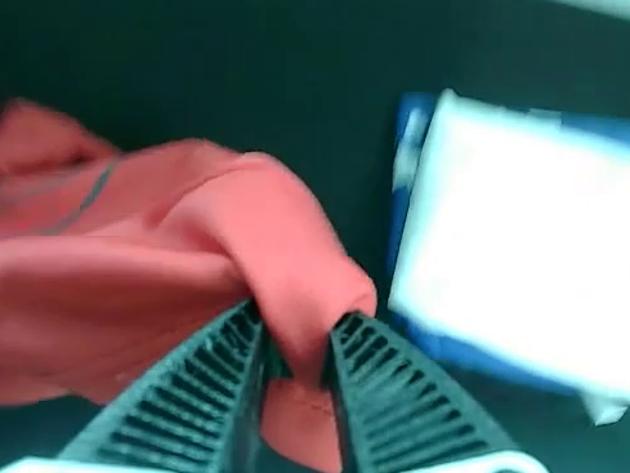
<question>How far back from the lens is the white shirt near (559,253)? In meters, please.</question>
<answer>It's roughly 0.295 meters from the lens.</answer>
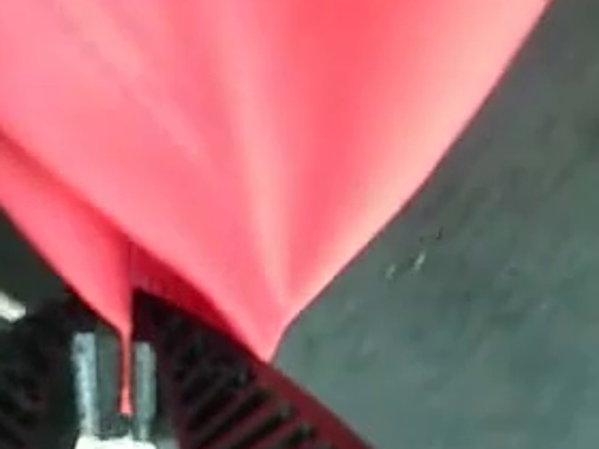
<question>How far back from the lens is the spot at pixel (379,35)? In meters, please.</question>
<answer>It's roughly 0.151 meters from the lens.</answer>
